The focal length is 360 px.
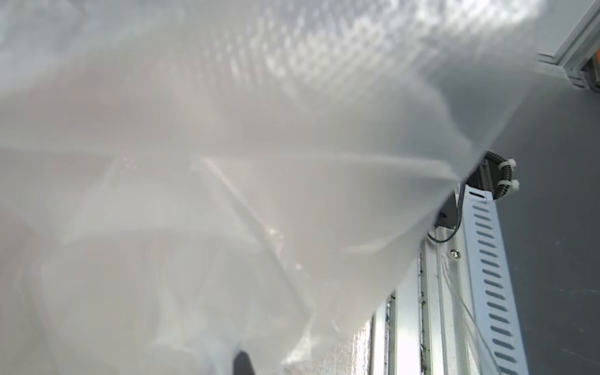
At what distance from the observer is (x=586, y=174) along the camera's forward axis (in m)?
0.534

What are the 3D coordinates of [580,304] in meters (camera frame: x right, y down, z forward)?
(0.262, 0.102, 0.414)

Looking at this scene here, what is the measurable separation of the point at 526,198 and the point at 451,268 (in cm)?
15.1

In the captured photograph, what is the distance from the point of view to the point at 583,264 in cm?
44.4

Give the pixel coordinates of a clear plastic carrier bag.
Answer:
(173, 137)

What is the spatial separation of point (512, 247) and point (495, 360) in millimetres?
125

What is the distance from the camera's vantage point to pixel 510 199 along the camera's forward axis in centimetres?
47.9

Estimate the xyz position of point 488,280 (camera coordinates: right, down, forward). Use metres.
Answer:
(0.180, 0.084, 0.409)

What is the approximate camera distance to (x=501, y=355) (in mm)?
366

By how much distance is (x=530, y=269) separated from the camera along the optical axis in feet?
1.400

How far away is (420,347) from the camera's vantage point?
35.5 cm

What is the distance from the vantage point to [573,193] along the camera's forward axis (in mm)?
507

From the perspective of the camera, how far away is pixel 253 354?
0.128 metres
